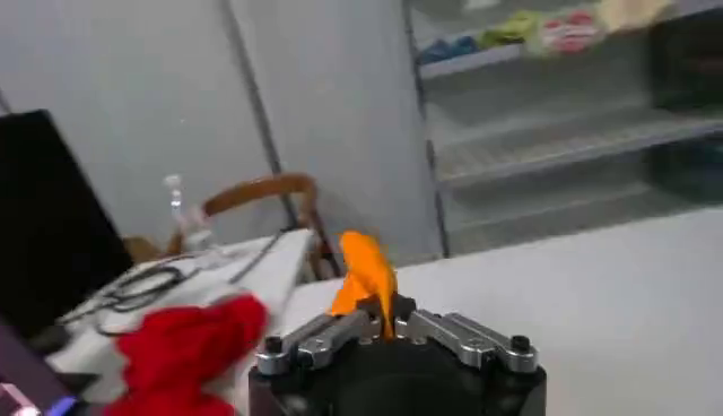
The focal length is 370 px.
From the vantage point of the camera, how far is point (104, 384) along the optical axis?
0.574 metres

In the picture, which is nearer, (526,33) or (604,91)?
(526,33)

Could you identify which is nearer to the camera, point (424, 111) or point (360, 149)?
point (424, 111)

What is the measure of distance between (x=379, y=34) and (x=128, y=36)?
1.163m

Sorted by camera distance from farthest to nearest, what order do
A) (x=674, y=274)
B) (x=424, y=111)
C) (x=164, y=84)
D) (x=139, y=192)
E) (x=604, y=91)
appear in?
1. (x=139, y=192)
2. (x=164, y=84)
3. (x=604, y=91)
4. (x=424, y=111)
5. (x=674, y=274)

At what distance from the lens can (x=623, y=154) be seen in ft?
5.041

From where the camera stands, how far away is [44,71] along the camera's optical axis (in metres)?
1.805

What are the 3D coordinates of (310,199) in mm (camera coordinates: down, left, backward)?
(-51, 202, -1435)

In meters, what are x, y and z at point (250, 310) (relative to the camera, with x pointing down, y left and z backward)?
(0.157, 0.181, -0.601)

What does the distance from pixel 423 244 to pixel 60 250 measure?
156.5cm

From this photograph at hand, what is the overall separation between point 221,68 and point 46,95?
93.4 centimetres

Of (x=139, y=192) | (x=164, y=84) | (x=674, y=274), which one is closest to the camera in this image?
(x=674, y=274)

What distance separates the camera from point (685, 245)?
55.2 cm

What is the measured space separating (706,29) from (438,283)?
1318 mm

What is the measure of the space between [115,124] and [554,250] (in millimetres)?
2075

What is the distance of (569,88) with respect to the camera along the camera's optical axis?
1.481m

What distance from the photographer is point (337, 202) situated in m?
1.930

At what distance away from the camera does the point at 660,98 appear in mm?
1415

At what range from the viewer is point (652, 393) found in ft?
1.186

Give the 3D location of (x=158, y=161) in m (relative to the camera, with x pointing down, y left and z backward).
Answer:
(-0.269, 1.061, -1.928)

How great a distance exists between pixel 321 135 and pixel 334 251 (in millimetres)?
629

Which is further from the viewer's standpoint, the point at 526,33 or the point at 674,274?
the point at 526,33

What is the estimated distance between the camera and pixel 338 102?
1.732 metres
